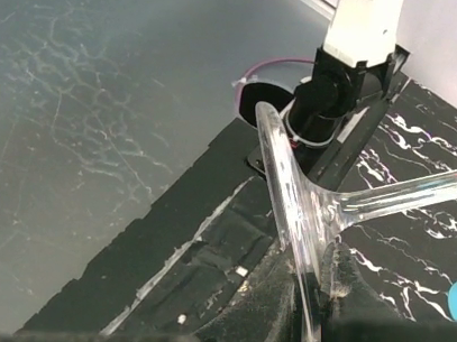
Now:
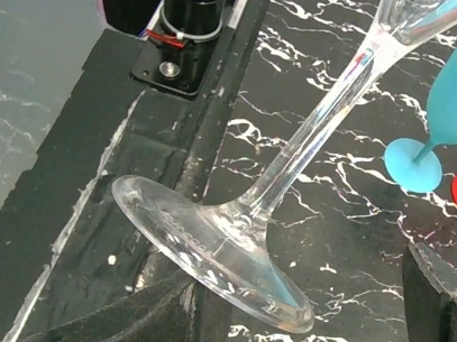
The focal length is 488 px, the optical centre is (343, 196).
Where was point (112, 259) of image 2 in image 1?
[182, 319]
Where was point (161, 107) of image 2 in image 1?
[262, 194]
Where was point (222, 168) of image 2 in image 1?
hidden
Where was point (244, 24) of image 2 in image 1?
[350, 140]
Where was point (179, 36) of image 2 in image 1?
[294, 138]
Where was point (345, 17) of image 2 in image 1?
[440, 156]
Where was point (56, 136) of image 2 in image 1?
[171, 196]
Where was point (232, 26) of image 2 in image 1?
[340, 140]
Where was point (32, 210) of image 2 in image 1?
[131, 254]
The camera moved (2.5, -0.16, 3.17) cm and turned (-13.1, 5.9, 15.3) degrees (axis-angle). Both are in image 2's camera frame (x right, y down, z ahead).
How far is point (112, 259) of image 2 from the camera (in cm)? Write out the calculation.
Same point in image 1: (182, 319)
Lens distortion: small
With the camera's turn undone = (182, 319) rotated by (13.1, -5.9, -15.3) degrees = (156, 253)
Parallax in x = 156 - 112 = 44 px
Pixels from centre = 156 - 343 = -187 px
Depth = (focal length * move right - pixels from centre * move ahead) / parallax = (488 * 2.5 - (-187) * 3.17) / 44 = (1220 - (-592.79)) / 44 = 1812.79 / 44 = 41.2 cm
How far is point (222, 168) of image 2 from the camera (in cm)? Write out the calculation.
Same point in image 1: hidden, so can't triangulate
Depth ≈ 48.1 cm
